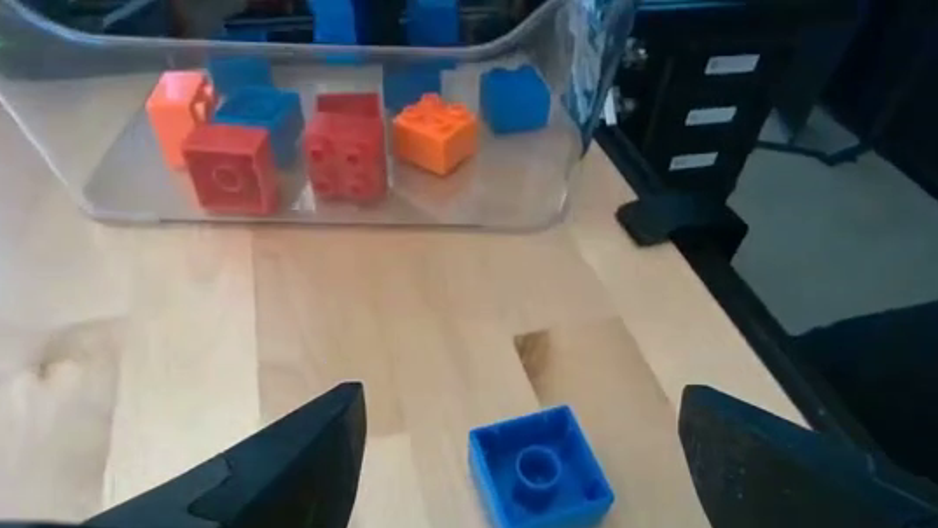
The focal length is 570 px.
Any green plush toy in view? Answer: no
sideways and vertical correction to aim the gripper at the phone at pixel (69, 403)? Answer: No phone in view, so I can't say.
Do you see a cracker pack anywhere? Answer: no
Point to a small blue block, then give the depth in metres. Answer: (540, 476), 0.165 metres
